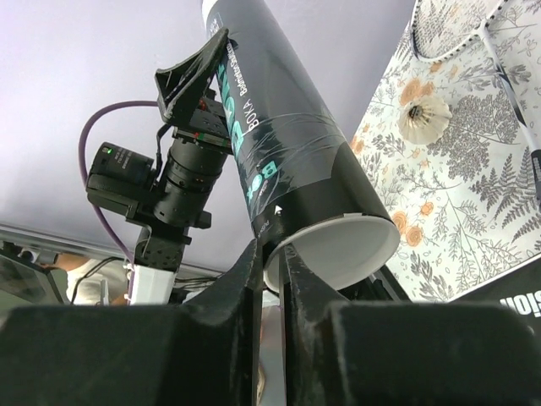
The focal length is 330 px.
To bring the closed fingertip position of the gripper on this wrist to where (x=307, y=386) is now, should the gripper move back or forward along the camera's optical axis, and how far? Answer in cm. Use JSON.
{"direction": "back", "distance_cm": 9.0}

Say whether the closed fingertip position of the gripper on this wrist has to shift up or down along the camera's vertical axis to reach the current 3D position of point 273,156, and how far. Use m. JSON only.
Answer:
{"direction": "up", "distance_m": 0.044}

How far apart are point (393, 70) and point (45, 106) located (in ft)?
2.146

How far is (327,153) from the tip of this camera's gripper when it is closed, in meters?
0.052

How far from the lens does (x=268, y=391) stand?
2.417ft

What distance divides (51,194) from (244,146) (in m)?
0.692

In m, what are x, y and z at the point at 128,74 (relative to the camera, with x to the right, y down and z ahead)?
(-0.272, -0.249, 0.616)

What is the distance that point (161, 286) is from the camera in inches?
16.93

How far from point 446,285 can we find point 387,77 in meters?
0.411

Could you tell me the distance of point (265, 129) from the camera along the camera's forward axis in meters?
0.173

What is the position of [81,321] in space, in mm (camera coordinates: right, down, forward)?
(-19, 12, 33)

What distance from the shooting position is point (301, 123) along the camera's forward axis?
0.169 metres

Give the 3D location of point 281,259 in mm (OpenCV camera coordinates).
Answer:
(3, 21, 134)

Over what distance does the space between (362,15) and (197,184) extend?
1.665 ft

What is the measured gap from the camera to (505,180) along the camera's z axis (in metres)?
0.331

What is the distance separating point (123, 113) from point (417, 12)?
568 millimetres

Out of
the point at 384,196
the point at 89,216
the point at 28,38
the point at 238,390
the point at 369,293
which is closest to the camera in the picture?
the point at 238,390

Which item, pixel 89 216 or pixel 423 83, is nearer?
pixel 423 83

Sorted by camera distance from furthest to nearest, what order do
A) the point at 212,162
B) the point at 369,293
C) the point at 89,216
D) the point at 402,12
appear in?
the point at 89,216 → the point at 402,12 → the point at 369,293 → the point at 212,162

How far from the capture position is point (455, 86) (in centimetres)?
43.4

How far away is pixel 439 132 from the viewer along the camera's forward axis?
1.428 feet

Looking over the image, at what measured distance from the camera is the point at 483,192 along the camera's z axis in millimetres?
350

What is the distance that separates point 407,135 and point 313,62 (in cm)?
28.0

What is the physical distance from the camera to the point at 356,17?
0.625 metres

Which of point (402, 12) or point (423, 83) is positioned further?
point (402, 12)

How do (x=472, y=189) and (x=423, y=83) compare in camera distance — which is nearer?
(x=472, y=189)

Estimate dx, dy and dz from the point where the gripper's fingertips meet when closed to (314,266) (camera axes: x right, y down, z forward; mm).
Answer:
(22, 10, 14)
